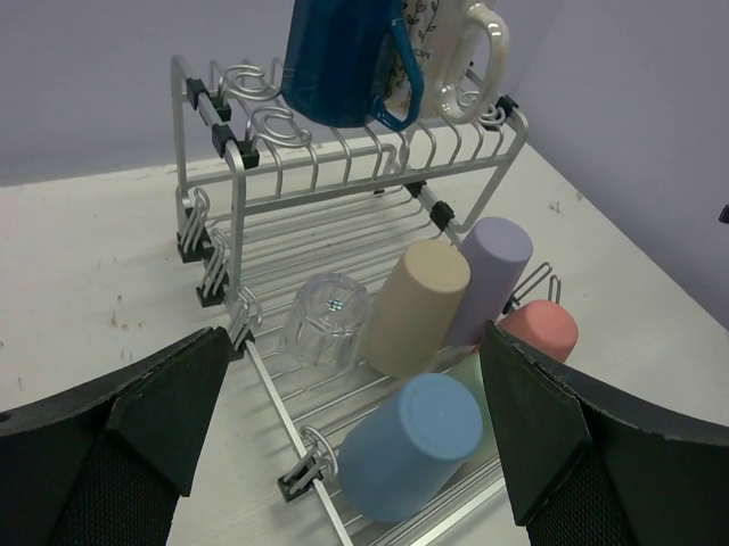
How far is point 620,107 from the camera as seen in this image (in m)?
0.790

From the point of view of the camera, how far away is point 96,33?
491mm

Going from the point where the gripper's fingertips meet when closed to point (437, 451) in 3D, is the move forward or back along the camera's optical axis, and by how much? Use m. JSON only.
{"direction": "forward", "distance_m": 0.130}

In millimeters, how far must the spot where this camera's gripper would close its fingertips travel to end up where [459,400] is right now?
182

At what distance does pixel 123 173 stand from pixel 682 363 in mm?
824

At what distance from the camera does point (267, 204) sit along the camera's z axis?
1.136 feet

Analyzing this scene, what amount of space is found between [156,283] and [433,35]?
38.3 centimetres

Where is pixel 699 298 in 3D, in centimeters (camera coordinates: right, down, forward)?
(56.7, 3.8, 75.8)

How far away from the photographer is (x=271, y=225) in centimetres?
59.5

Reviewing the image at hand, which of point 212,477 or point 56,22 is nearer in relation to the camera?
point 212,477

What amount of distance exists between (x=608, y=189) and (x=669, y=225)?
0.414 feet

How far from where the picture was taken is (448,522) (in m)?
0.333

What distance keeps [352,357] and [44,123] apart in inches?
18.78

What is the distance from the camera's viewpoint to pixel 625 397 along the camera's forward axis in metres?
0.080

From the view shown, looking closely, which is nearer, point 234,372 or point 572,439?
point 572,439

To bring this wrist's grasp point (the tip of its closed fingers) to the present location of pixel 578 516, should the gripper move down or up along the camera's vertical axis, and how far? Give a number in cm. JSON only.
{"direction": "down", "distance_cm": 1.8}

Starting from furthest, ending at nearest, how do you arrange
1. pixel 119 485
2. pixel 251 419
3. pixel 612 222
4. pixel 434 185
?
pixel 612 222
pixel 434 185
pixel 251 419
pixel 119 485

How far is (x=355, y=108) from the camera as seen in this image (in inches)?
13.46

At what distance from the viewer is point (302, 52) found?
0.316 m

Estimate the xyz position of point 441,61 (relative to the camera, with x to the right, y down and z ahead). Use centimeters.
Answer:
(5.5, -17.0, 34.9)

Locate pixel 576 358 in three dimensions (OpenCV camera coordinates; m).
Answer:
(0.268, 0.108, 0.577)

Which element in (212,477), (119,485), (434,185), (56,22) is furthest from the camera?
(434,185)

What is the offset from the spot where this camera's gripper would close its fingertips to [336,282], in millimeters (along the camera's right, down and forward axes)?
(-23, -19, 246)

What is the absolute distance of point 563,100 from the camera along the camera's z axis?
0.879 m

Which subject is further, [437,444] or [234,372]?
[234,372]

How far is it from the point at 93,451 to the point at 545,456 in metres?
0.083

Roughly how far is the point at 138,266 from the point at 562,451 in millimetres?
525
